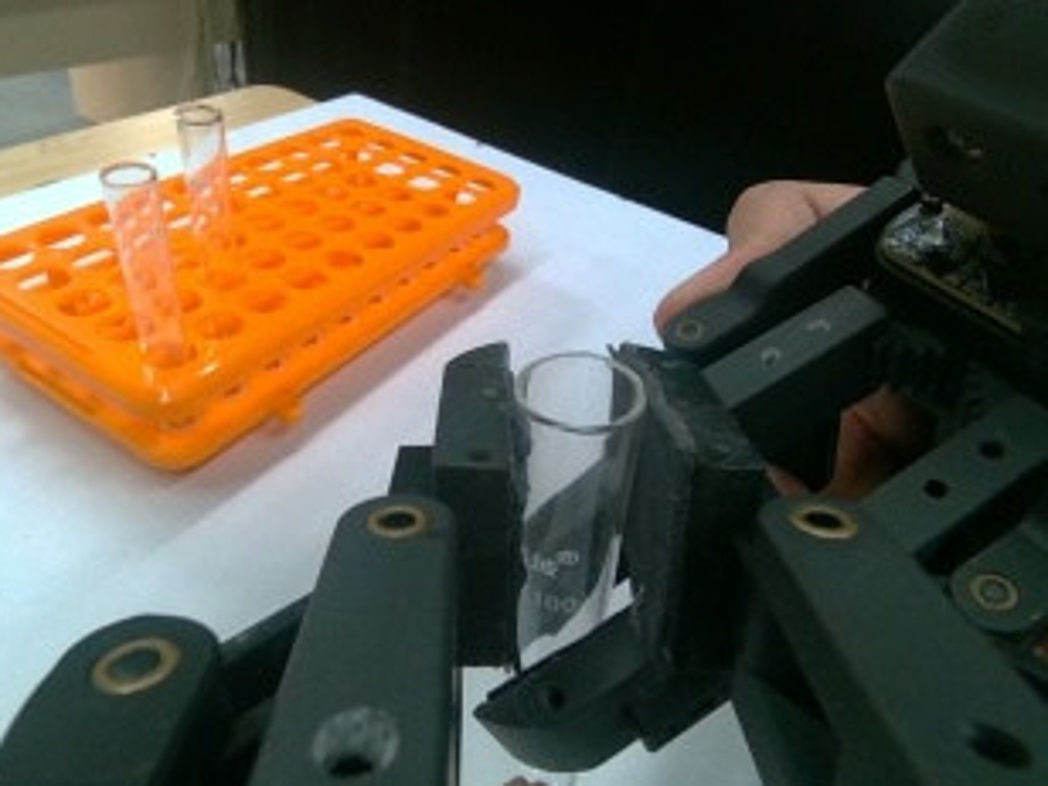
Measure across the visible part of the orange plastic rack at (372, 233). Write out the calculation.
Real size ≈ 23.6 cm
Edges: (21, 376), (513, 205)
Size in the image = √((513 − 21)² + (376 − 205)²) = 521 px
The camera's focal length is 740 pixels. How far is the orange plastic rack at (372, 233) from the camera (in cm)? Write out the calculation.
Depth = focal length × real size / size in the image = 740 × 23.6 / 521 = 33.5 cm
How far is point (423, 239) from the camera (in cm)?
33.7
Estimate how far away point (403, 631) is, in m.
0.06
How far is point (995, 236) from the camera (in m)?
0.12
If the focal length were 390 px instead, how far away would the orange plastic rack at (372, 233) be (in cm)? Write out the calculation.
Depth = focal length × real size / size in the image = 390 × 23.6 / 521 = 17.7 cm
